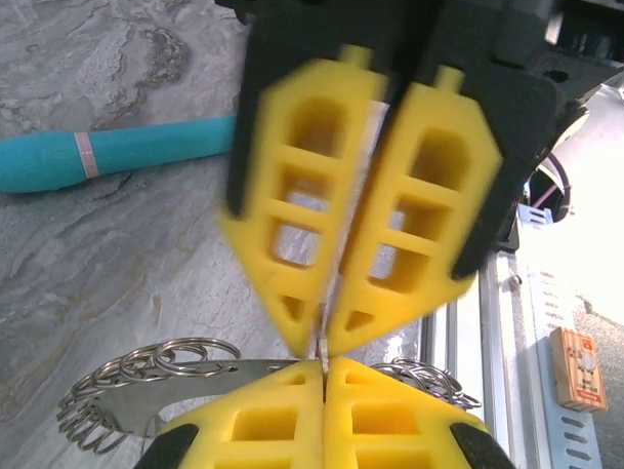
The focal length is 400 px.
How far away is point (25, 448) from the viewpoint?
0.23 m

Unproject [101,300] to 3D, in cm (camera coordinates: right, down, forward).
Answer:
(-14.9, 4.7, 28.5)

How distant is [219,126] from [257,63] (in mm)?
307

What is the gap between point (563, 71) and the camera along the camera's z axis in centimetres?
9.5

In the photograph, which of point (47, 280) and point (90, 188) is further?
point (90, 188)

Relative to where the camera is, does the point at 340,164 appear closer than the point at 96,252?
Yes

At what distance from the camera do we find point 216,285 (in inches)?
12.11

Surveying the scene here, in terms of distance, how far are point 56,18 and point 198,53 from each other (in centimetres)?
16.2

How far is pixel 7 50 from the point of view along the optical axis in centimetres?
40.9

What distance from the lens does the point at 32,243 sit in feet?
0.98

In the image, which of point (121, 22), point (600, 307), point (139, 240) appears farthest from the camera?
point (121, 22)

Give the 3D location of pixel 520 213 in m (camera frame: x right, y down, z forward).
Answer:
(0.218, -0.022, 0.417)

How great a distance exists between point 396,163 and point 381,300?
2.9 centimetres

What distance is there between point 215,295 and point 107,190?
0.13m

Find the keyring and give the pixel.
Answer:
(136, 366)

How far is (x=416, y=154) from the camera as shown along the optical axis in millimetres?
83

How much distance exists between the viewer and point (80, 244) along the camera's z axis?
305 mm

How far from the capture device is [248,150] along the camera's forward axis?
0.08 metres
